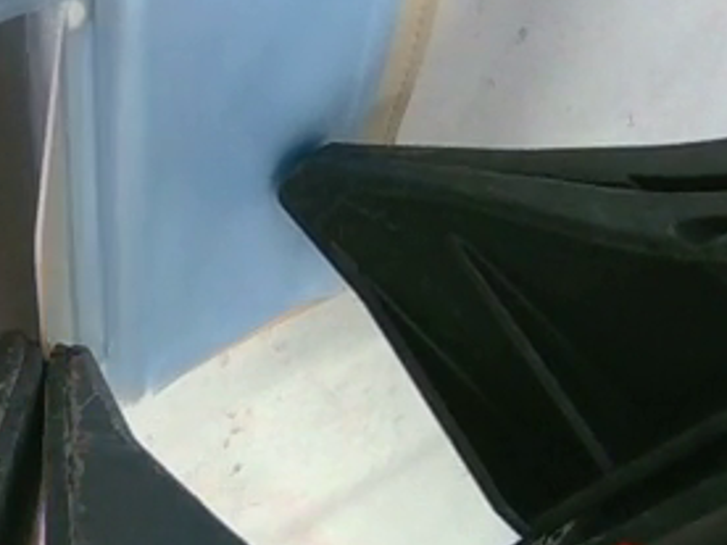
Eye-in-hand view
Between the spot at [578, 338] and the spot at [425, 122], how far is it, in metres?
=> 0.078
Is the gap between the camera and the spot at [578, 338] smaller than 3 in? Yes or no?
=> no
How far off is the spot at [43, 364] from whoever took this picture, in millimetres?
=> 130
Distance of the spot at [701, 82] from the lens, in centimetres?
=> 35.8
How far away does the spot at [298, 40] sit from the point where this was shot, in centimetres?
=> 21.7
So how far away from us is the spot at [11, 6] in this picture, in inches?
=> 6.7
